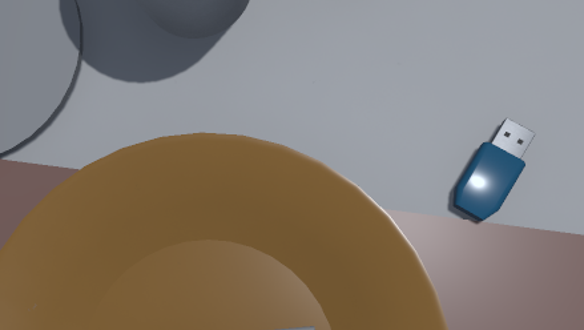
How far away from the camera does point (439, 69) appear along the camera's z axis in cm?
27.2

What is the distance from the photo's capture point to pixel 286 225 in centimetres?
24.9

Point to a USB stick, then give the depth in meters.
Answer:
[492, 172], 0.252 meters

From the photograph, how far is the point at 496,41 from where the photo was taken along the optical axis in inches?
10.75

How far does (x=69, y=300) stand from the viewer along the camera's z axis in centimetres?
24.7

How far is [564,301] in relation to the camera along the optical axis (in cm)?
25.1

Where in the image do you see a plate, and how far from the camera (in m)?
[205,276], 0.252 m

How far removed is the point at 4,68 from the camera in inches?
10.66

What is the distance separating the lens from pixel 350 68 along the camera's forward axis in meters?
0.27
